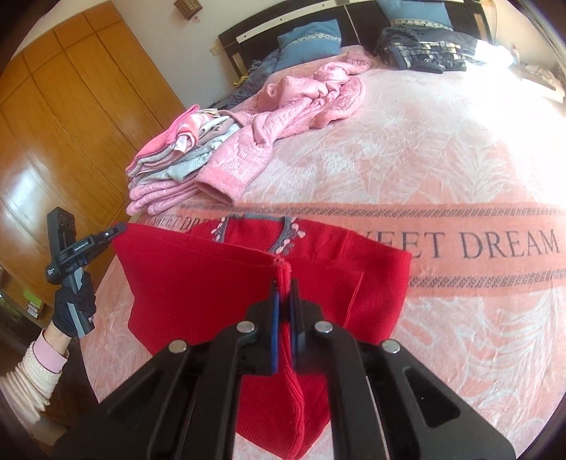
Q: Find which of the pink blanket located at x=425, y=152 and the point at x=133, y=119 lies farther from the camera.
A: point at x=133, y=119
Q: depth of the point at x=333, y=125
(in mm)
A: 517
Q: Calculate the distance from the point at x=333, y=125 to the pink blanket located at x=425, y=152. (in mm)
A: 267
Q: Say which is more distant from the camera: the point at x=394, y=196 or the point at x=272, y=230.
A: point at x=272, y=230
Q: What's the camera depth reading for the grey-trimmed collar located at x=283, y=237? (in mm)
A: 343
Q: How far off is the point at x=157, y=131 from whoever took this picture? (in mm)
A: 1680
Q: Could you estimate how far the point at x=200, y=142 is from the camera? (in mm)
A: 520
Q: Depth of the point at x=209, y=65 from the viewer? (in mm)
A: 1420
